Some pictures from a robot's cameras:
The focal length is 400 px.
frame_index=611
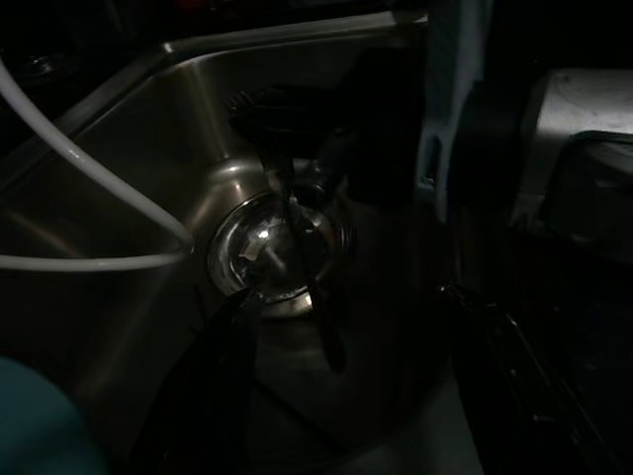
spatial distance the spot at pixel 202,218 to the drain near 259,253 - 0.140 meters
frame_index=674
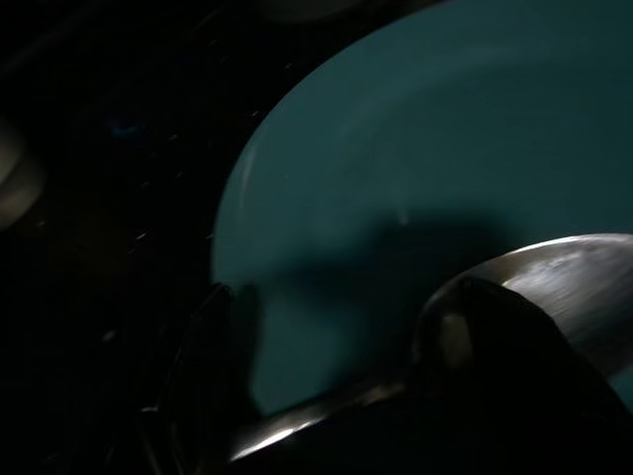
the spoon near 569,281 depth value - 0.108 meters
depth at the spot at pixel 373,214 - 0.153 meters
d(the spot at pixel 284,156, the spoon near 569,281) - 0.117 meters
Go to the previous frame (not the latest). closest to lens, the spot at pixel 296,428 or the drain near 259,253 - the spot at pixel 296,428
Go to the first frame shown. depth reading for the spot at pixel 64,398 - 0.138 meters
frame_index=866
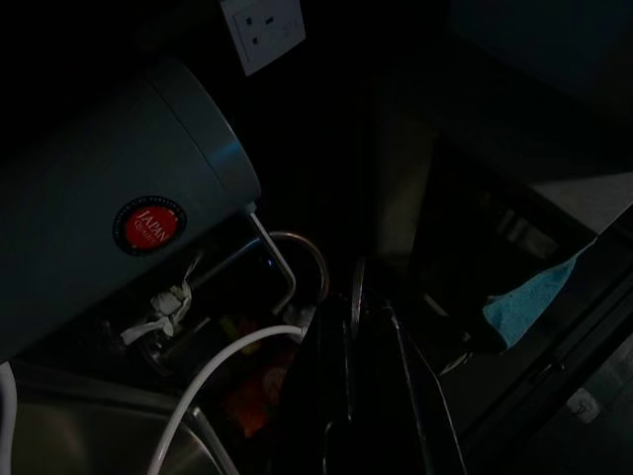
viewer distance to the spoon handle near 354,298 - 0.096 meters
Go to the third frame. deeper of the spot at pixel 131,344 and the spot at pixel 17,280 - the spot at pixel 131,344
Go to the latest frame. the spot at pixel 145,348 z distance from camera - 0.570 meters
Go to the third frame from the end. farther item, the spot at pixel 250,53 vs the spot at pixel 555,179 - the spot at pixel 250,53
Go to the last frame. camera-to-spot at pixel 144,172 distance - 0.258 meters
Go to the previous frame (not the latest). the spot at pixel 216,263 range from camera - 0.151 meters
